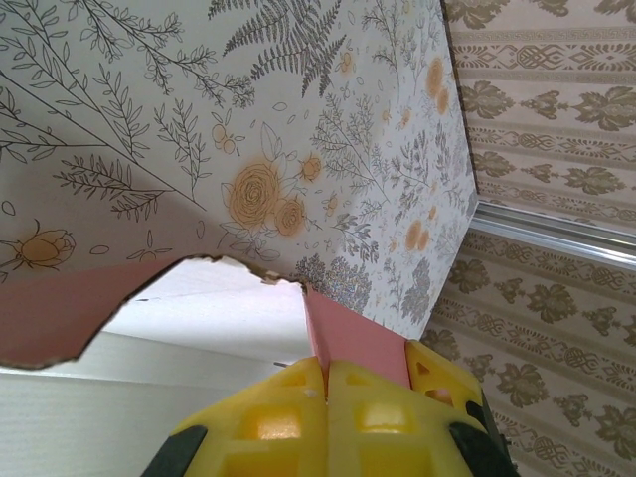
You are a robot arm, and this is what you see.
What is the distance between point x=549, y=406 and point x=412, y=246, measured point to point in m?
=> 0.335 meters
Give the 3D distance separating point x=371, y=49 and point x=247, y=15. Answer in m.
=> 0.129 meters
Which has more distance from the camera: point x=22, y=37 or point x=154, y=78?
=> point x=154, y=78
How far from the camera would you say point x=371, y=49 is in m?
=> 0.303 meters
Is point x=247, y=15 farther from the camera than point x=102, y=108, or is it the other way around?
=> point x=247, y=15
